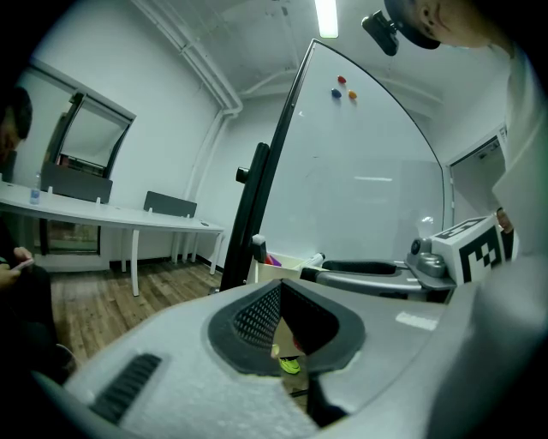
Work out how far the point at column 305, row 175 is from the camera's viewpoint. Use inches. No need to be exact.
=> Maybe 9 in.
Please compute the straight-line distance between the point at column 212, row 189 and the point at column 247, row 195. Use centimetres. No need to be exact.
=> Best guess: 214 cm.
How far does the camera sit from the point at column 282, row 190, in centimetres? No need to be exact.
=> It's 21 cm away.
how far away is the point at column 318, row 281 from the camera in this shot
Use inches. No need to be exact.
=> 5 in from the camera.
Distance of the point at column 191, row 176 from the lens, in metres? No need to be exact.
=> Looks like 1.79 m.
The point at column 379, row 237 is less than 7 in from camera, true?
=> No
